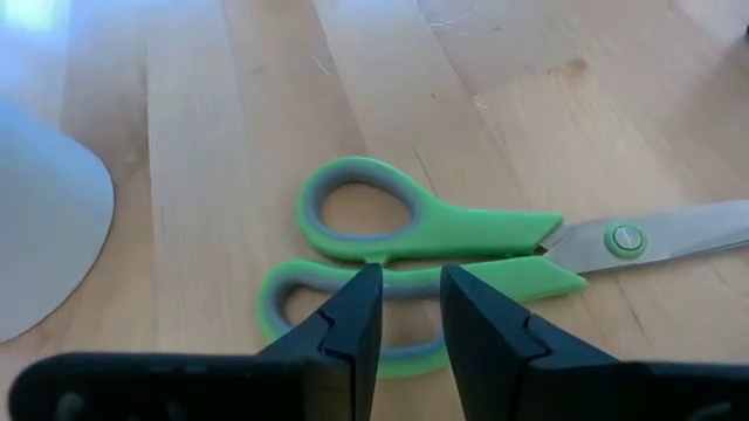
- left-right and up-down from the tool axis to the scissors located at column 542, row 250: right by 4 cm / up by 0 cm
